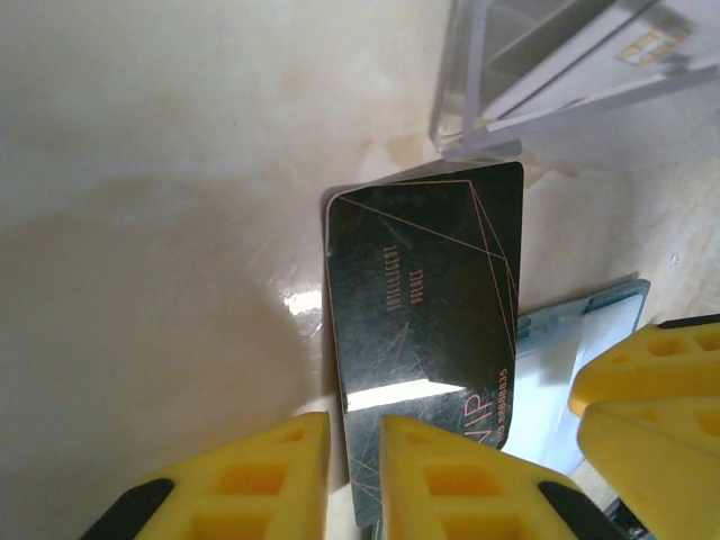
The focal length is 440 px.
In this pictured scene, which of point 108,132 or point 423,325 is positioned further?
point 423,325

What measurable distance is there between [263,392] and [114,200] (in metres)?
0.047

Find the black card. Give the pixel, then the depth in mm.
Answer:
[422, 316], 103 mm

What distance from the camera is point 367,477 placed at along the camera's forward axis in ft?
0.371

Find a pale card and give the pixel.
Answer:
(647, 38)

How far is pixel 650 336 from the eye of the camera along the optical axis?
5.44 inches

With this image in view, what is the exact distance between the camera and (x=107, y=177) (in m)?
0.060

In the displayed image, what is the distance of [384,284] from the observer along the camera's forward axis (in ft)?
0.313

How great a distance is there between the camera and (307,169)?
0.078 meters

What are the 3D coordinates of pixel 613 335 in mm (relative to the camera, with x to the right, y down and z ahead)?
(116, 27, 194)

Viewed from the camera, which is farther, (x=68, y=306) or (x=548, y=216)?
(x=548, y=216)

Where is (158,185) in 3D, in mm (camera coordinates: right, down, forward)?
(-28, -13, 64)

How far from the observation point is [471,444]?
0.247 ft

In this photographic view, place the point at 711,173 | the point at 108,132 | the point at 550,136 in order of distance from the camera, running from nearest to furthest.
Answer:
the point at 108,132 < the point at 550,136 < the point at 711,173

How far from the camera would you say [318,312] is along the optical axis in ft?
0.300

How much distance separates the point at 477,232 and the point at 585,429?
6.4 centimetres

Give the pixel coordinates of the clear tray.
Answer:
[461,101]

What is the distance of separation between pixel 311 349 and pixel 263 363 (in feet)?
0.036

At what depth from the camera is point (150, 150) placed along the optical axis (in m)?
0.062

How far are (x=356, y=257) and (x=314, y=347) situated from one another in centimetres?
2.1
